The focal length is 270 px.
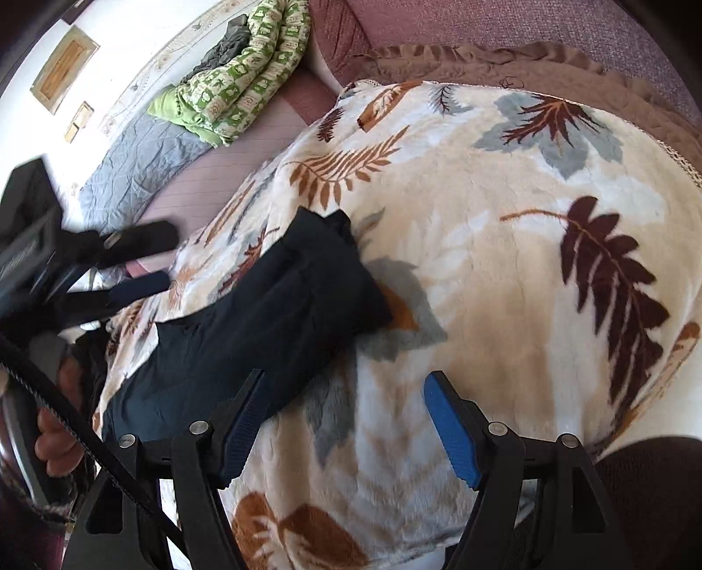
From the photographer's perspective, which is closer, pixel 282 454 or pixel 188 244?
pixel 282 454

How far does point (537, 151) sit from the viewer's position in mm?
147

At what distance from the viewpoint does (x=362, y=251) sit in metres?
0.205

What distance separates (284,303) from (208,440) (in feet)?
0.434

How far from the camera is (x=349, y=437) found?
138 millimetres

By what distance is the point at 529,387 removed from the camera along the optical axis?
0.099 meters

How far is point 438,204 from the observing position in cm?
18.2

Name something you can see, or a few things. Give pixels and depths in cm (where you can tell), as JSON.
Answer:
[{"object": "pants", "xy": [272, 307]}, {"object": "folded green quilt", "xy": [241, 79], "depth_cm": 40.6}, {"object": "blanket", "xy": [505, 272], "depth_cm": 13.2}, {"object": "grey quilt", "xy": [136, 162], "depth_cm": 49.8}]

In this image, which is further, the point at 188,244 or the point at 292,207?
the point at 188,244

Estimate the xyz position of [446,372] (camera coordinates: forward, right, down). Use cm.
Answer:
(12.8, 5.1, 3.6)

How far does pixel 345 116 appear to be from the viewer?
420 mm

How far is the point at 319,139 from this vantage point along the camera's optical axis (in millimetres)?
406

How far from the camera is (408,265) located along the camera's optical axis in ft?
0.568

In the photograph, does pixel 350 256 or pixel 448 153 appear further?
pixel 448 153

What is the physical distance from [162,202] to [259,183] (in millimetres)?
374

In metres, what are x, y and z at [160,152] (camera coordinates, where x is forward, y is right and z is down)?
(0.499, -0.487, -0.387)

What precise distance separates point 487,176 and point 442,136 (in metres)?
0.096

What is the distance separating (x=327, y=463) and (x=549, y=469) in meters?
0.118
